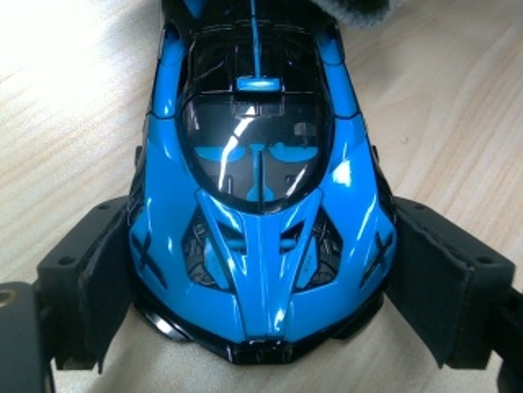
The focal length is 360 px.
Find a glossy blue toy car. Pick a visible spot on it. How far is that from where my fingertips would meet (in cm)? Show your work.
Where the fingertips would meet: pixel (252, 220), depth ≈ 11.4 cm
Glossy blue toy car: pixel (262, 212), depth ≈ 8.1 cm
Ahead = object depth - fingertip depth = 8.1 - 11.4 = -3.3 cm
Right of the fingertips ≈ -0.1 cm
Down from the fingertips ≈ -0.4 cm
Total distance = sqrt(ahead^2 + right^2 + down^2) = sqrt((-3.3)^2 + (-0.1)^2 + (-0.4)^2) = 3.3 cm
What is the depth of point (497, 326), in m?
0.061
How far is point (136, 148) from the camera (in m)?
0.126
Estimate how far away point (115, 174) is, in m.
0.123
